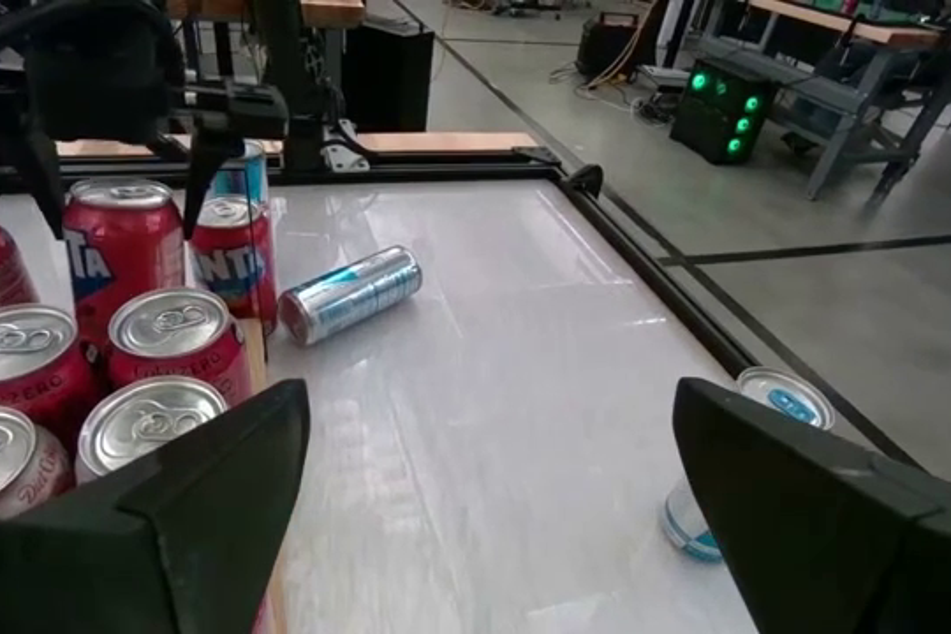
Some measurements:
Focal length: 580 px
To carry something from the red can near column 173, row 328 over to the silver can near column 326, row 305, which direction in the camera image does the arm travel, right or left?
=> Right.
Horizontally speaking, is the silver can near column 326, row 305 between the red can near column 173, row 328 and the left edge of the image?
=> No.
